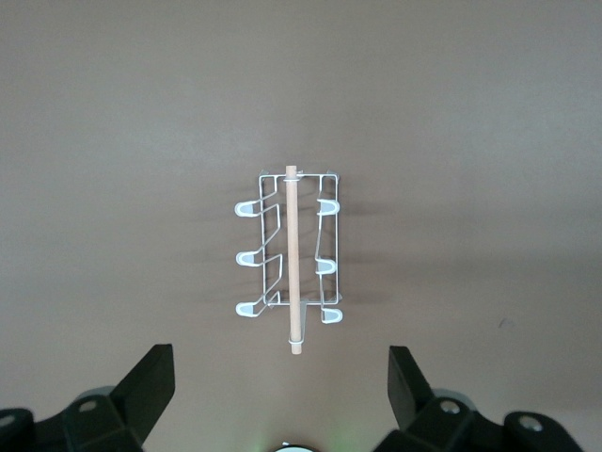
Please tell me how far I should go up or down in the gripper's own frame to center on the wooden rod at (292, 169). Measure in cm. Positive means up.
11.1
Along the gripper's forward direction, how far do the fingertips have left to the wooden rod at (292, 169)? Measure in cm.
29.7
